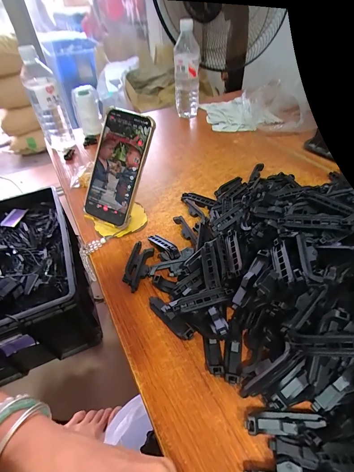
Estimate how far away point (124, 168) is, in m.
0.379
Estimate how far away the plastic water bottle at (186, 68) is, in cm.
71.2
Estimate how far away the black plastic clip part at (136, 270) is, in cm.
36.7
